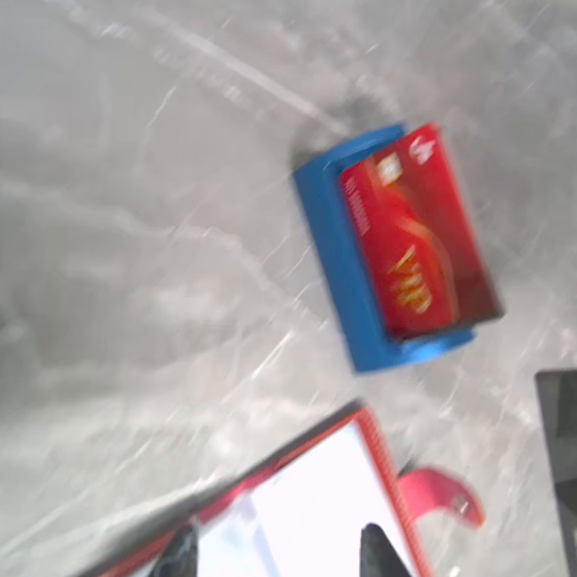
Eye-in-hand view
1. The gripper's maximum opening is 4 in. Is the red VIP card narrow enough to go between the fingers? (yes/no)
Yes
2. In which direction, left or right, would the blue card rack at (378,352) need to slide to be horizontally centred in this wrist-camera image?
Left
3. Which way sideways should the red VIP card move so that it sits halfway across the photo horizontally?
Left
